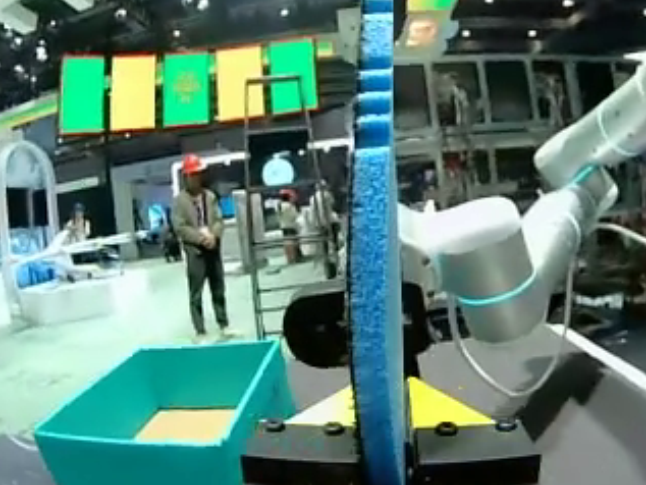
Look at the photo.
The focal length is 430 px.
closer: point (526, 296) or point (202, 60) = Point (526, 296)
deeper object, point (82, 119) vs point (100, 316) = Point (82, 119)
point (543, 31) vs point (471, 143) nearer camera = Point (471, 143)
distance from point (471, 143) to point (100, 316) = 4.71 metres
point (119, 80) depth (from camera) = 6.06 metres
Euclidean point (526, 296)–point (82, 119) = 7.14 metres
